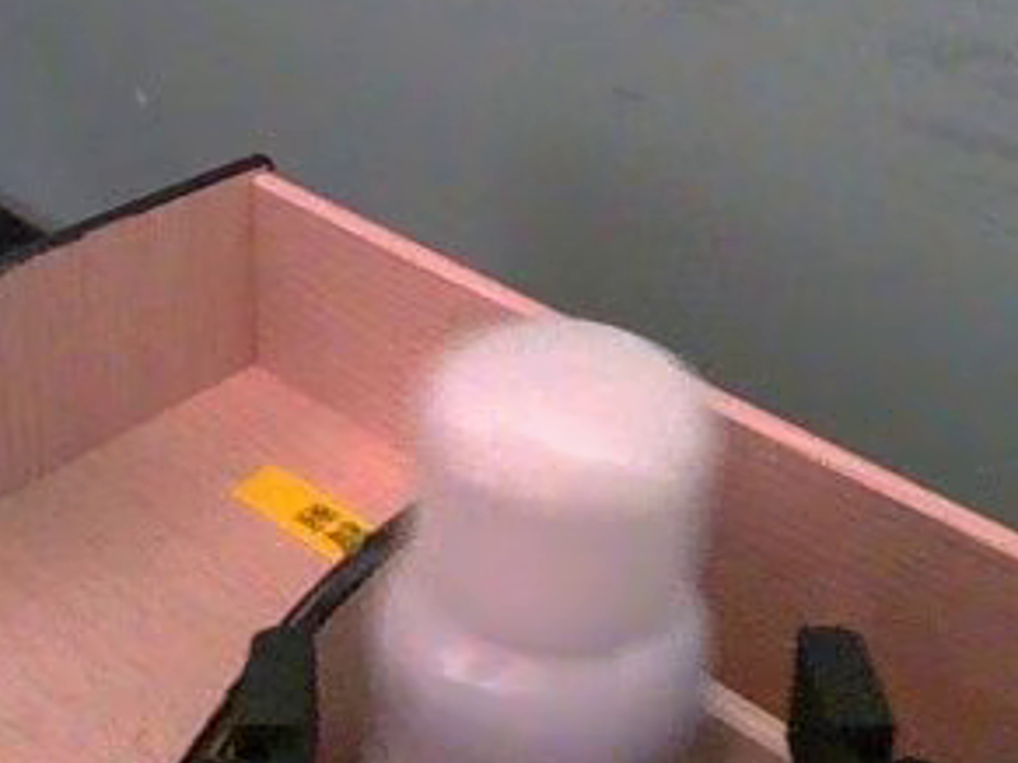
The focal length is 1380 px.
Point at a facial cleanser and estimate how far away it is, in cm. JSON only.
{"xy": [536, 698], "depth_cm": 16.2}
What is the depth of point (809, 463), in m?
0.24
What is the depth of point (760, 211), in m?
0.35
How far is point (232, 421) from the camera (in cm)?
32.8
